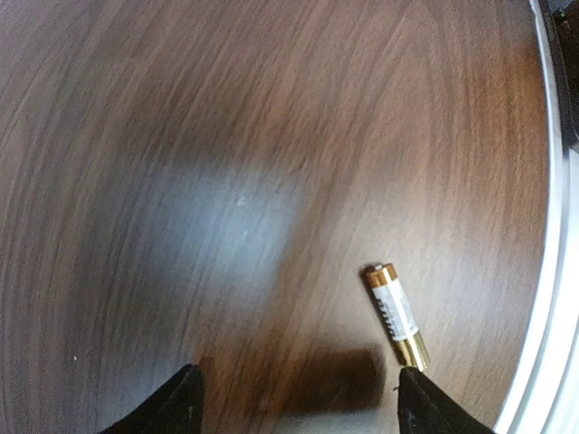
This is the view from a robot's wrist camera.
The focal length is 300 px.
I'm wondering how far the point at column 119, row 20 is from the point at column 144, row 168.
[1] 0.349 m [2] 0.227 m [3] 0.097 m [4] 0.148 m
3
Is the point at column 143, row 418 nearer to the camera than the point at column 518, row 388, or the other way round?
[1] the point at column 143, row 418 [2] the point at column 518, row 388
1
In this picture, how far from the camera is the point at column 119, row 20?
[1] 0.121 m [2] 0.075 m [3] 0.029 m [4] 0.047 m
1
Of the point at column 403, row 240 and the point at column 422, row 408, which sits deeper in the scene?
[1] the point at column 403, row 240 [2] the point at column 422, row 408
1
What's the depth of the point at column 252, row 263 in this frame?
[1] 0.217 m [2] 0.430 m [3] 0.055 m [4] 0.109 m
4
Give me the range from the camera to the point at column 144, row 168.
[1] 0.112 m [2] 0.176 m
1
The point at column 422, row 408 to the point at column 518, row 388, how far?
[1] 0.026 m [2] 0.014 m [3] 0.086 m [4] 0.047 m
3
